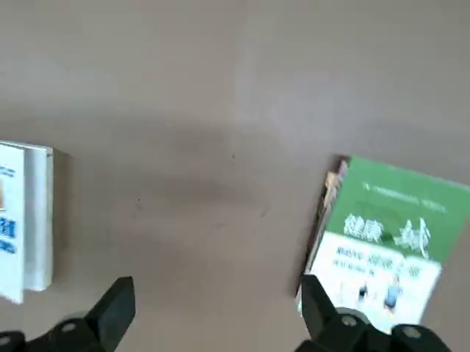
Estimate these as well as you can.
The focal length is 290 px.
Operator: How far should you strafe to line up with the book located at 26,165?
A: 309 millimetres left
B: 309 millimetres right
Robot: A
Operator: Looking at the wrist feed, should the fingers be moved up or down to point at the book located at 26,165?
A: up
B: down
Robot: A
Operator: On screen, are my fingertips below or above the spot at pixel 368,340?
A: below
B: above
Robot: B
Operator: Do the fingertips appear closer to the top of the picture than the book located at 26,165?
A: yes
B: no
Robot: B
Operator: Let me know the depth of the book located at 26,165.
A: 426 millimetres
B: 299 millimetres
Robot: A
